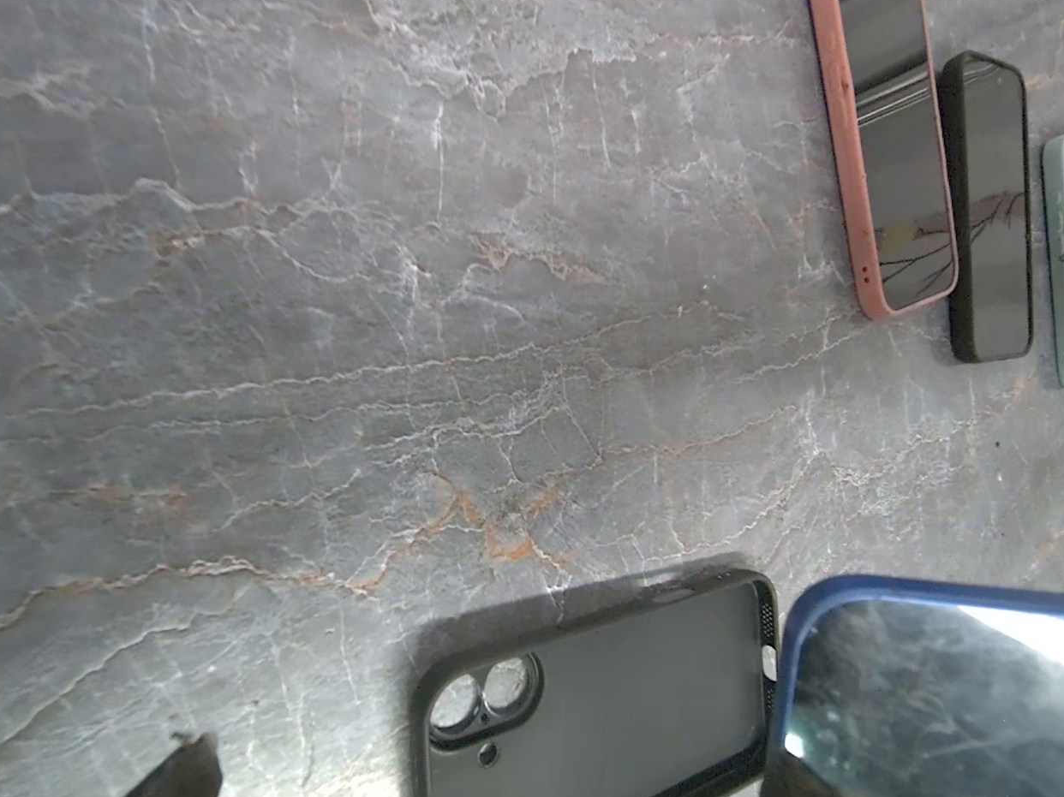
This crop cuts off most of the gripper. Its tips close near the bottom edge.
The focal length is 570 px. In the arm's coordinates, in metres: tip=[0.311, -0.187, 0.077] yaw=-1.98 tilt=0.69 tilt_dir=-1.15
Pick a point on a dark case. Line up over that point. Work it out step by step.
Dark case: at (987, 205)
Spot straight below the gripper: (358, 655)
Offset right in the image ≈ 0.333 m
Offset up in the image ≈ 0.174 m
Image right, in the arm's axes = (cos(yaw), sin(yaw)) = (cos(-1.98), sin(-1.98)) = (-0.398, -0.917)
Image up, in the arm's axes = (-sin(yaw), cos(yaw)) = (0.917, -0.398)
Move = offset right × image right + offset up × image up = 0.333 × (-0.398, -0.917) + 0.174 × (0.917, -0.398) = (0.027, -0.375) m
Target = tip + move = (0.311, -0.187) + (0.027, -0.375) = (0.338, -0.562) m
Distance to move = √(0.027² + (-0.375)²) = 0.376 m
Already lined up (within 0.02 m)? 0.376 ≥ 0.02, so no
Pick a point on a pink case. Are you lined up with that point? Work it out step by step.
Pink case: at (880, 126)
Spot straight below the gripper: (358, 655)
Offset right in the image ≈ 0.233 m
Offset up in the image ≈ 0.188 m
Image right, in the arm's axes = (cos(yaw), sin(yaw)) = (cos(-1.98), sin(-1.98)) = (-0.398, -0.917)
Image up, in the arm's axes = (-sin(yaw), cos(yaw)) = (0.917, -0.398)
Move = offset right × image right + offset up × image up = 0.233 × (-0.398, -0.917) + 0.188 × (0.917, -0.398) = (0.080, -0.288) m
Target = tip + move = (0.311, -0.187) + (0.080, -0.288) = (0.391, -0.475) m
Distance to move = √(0.080² + (-0.288)²) = 0.299 m
Lined up (within 0.02 m)? 0.299 ≥ 0.02, so no
